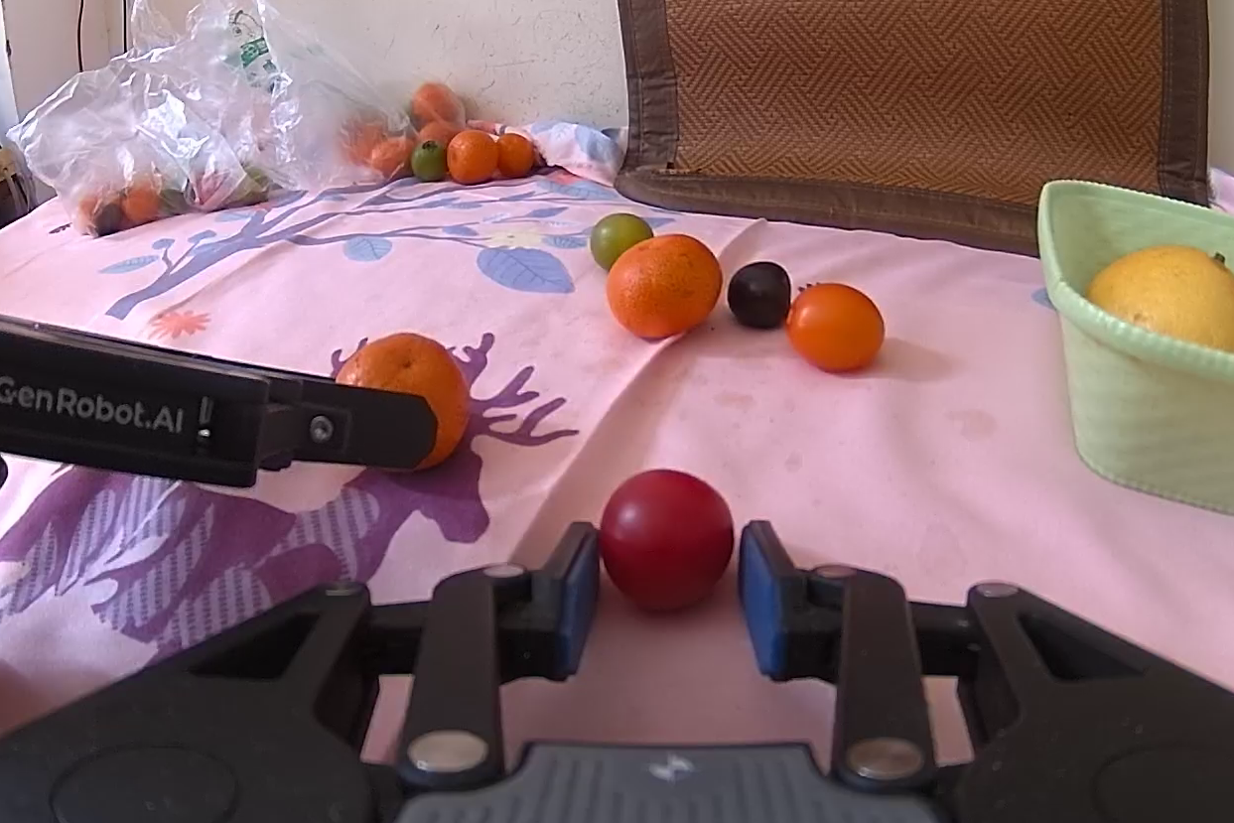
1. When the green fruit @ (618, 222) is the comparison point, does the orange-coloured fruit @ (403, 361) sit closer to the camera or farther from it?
Closer
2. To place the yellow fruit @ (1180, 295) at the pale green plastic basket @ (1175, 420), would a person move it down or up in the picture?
Down
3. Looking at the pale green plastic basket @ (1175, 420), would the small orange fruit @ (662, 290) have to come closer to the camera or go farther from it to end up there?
Closer
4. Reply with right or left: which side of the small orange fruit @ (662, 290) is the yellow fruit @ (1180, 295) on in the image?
Right
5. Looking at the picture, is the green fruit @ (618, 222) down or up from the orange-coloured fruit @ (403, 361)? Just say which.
Up
